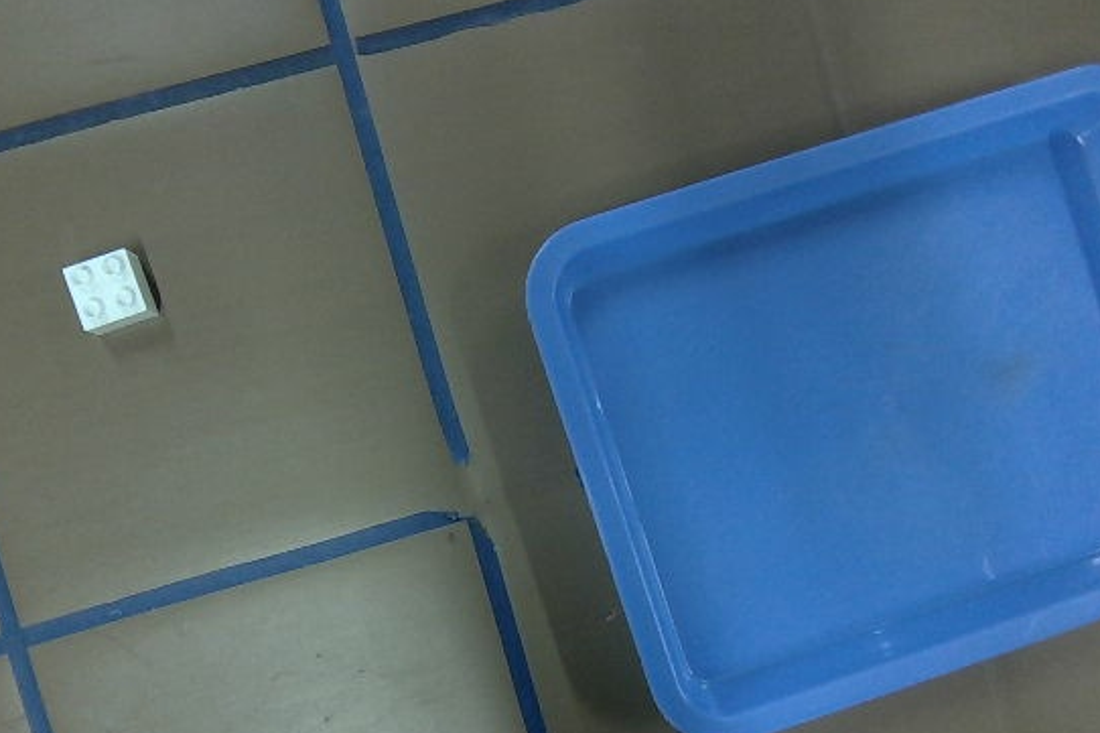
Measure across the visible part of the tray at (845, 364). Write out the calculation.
True span ≈ 26.3 cm
Edge pixels: (819, 148), (980, 661)
Apparent span = sqrt((980 - 819)^2 + (661 - 148)^2) = 538 px
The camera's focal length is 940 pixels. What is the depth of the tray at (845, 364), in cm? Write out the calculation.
Depth = focal length * true span / apparent span = 940 * 26.3 / 538 = 46.0 cm
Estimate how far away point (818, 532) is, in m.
0.489
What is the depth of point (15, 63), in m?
0.469
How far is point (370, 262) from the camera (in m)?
0.479
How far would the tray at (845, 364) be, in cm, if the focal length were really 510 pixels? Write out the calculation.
Depth = focal length * true span / apparent span = 510 * 26.3 / 538 = 24.9 cm
